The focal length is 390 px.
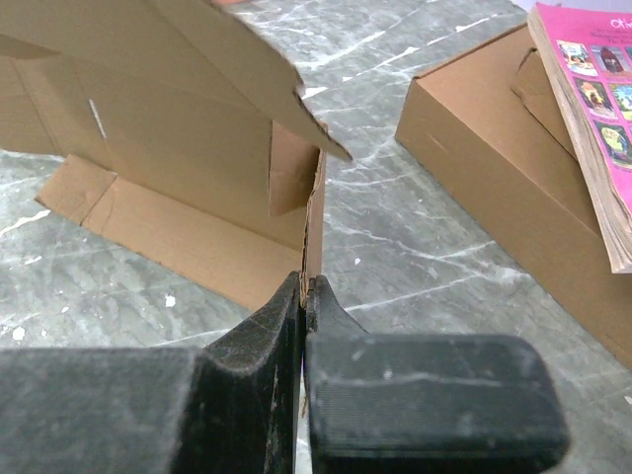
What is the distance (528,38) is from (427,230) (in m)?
0.19

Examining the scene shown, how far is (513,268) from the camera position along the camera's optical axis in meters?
0.28

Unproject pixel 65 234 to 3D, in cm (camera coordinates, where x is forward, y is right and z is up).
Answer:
(28.1, -18.8, 0.0)

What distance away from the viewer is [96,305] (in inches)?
10.07

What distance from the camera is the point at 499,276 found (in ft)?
0.92

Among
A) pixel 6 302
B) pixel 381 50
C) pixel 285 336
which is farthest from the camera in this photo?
pixel 381 50

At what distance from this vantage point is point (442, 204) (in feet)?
1.01

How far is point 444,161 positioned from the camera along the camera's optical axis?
0.30m

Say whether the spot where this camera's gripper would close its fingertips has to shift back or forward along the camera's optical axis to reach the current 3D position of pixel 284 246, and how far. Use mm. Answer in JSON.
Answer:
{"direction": "forward", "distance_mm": 109}

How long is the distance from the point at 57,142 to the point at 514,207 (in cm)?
32.5

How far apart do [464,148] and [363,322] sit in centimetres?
14.2

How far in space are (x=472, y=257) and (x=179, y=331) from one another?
0.693 feet

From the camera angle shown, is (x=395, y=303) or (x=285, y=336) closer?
(x=285, y=336)

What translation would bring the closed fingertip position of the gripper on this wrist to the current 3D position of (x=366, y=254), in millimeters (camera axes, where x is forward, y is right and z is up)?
(133, 35, 2)

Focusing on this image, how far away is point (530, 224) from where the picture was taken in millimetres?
260

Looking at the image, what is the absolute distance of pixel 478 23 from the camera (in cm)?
43.1

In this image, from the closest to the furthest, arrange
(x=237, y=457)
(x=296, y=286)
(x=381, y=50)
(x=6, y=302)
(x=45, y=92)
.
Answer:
(x=237, y=457)
(x=296, y=286)
(x=45, y=92)
(x=6, y=302)
(x=381, y=50)

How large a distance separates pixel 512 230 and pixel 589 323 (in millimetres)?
78

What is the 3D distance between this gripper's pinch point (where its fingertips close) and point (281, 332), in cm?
6.2

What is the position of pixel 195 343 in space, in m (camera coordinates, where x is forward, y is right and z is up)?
(0.247, -0.082, -0.069)

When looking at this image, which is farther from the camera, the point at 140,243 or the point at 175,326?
the point at 140,243

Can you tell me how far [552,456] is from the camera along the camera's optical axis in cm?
2.8

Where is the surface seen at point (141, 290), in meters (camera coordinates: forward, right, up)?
(0.262, -0.123, -0.038)

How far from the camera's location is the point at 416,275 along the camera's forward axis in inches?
10.89

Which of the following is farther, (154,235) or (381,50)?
(381,50)

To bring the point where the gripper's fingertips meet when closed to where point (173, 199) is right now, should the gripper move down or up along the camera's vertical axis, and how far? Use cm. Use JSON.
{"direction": "up", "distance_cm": 4.1}

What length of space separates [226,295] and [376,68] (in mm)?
268
